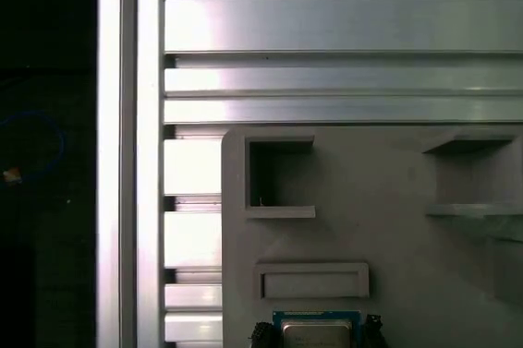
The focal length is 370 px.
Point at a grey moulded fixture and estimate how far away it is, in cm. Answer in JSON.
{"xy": [479, 162], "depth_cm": 18.7}
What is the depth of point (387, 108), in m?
0.205
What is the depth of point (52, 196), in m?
1.056
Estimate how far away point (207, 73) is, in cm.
20.6
